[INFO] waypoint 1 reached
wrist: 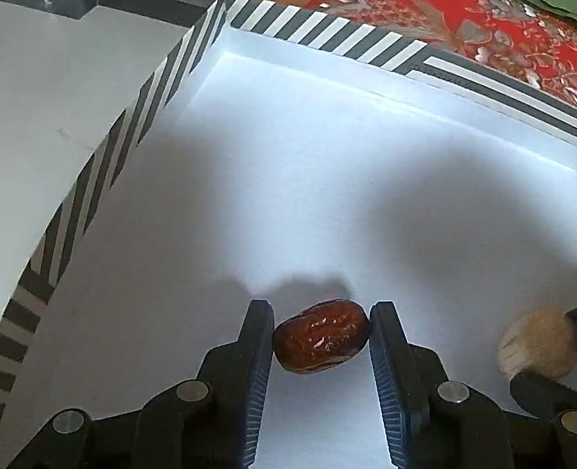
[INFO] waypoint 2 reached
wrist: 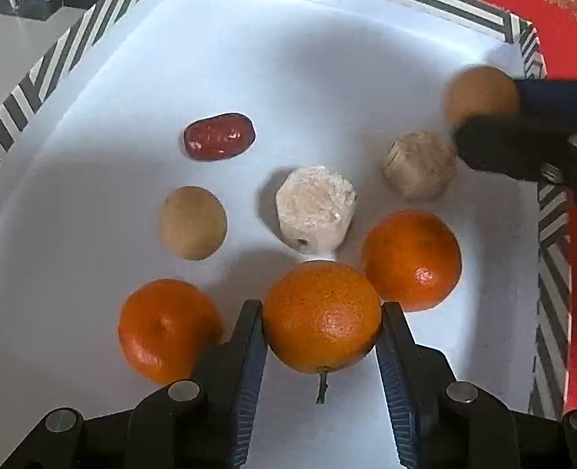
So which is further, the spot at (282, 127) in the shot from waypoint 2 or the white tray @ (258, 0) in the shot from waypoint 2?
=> It would be the white tray @ (258, 0) in the shot from waypoint 2.
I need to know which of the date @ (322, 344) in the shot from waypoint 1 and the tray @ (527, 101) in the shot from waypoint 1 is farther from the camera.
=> I think the tray.
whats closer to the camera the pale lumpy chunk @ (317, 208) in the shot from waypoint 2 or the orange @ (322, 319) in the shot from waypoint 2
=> The closer one is the orange.
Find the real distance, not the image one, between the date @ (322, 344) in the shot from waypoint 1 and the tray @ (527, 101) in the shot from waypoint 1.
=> Around 14.7 cm, point to point.
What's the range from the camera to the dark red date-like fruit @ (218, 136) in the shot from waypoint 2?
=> Close to 16.1 cm.
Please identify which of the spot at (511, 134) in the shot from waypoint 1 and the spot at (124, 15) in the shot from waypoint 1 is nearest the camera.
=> The spot at (511, 134) in the shot from waypoint 1, it seems.
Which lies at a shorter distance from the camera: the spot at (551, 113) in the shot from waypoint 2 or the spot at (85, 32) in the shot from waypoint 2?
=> I'd say the spot at (551, 113) in the shot from waypoint 2.
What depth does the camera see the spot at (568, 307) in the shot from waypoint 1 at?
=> It's about 14.7 cm away.
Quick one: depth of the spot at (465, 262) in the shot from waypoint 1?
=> That's 15.5 cm.
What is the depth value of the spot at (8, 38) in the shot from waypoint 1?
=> Roughly 132.9 cm from the viewpoint.
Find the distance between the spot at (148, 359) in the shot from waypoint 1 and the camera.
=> Close to 13.2 cm.
